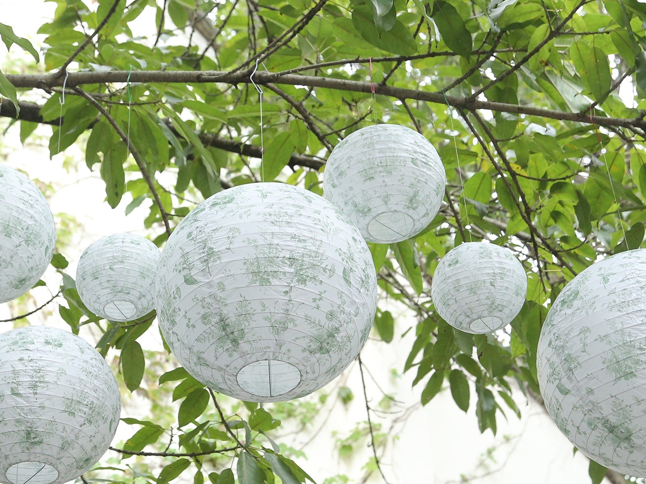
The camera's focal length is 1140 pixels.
Would you mind estimating how wide the round paper lantern seen at (265, 291) is?
About 1.0 feet
